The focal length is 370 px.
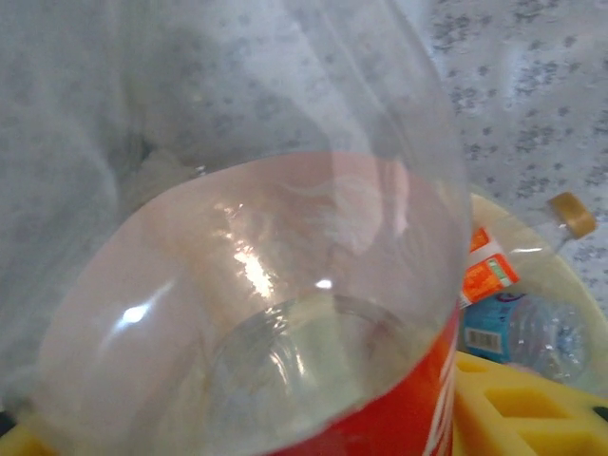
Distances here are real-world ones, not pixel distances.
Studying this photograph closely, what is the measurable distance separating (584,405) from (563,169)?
1.838 feet

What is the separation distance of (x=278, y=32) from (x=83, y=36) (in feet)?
0.742

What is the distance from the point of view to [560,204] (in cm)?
31.5

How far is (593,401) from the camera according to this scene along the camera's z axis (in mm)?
64

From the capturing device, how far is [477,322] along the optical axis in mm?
343

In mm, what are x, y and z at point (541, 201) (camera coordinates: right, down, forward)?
(355, -41, 564)

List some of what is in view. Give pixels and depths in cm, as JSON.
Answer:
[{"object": "orange-labelled bottle", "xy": [489, 275], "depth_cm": 32.9}]

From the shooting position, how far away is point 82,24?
1.338 ft

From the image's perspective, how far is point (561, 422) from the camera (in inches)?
2.27

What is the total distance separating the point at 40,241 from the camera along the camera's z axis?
1.637ft

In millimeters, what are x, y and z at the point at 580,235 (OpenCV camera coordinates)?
(224, 5, 303)

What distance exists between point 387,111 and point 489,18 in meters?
0.166

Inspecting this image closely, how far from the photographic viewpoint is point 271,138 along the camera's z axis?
0.594m

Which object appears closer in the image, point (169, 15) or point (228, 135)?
point (169, 15)

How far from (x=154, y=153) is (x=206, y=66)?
0.198 metres

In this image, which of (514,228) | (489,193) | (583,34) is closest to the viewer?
(514,228)

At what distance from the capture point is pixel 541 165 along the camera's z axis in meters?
0.519

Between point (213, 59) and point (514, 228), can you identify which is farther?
point (213, 59)
